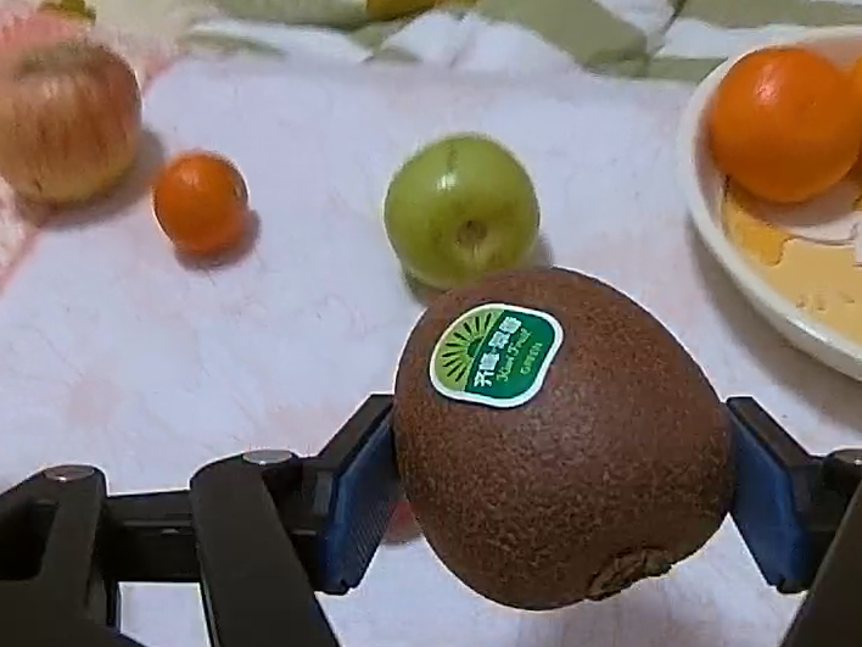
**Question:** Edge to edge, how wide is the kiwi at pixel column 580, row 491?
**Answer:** 4.5cm

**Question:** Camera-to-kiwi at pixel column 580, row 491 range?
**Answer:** 11.2cm

